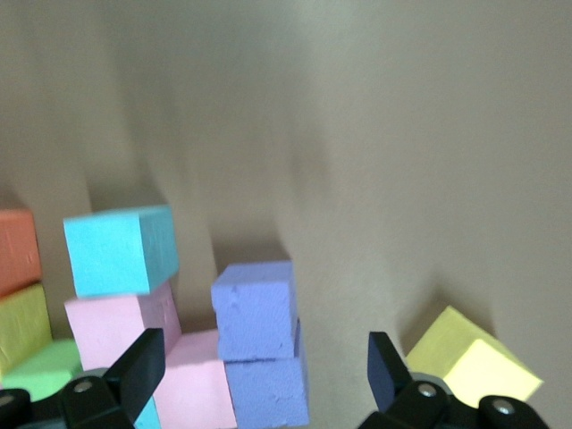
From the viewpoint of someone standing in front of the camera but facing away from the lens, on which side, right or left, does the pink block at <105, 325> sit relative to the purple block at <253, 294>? left
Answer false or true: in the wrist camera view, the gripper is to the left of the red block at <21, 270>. false
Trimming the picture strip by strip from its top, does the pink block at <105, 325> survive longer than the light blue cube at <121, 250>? yes
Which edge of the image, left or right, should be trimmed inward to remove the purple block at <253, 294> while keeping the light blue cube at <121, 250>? right
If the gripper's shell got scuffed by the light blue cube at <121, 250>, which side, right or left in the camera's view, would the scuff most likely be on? left
